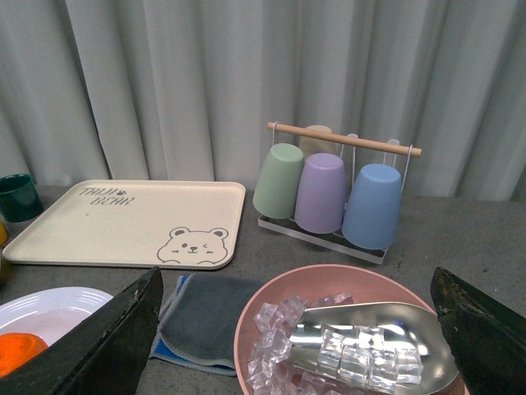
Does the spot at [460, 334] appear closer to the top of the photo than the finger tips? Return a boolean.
False
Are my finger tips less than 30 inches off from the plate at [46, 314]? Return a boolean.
True
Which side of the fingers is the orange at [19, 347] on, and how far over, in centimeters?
Left by 26.1 centimeters
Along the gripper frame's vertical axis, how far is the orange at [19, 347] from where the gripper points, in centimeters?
Down by 23.0 centimeters
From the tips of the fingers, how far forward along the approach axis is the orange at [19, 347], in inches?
5.4 inches
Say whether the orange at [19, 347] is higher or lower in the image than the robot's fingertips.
Lower
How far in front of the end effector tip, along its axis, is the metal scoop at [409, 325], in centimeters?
12.9 centimeters
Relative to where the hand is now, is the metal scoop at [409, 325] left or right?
Right
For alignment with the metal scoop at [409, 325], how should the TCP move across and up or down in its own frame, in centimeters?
Right by 12.7 centimeters / down by 18.1 centimeters
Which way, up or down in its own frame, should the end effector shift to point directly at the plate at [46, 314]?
Down
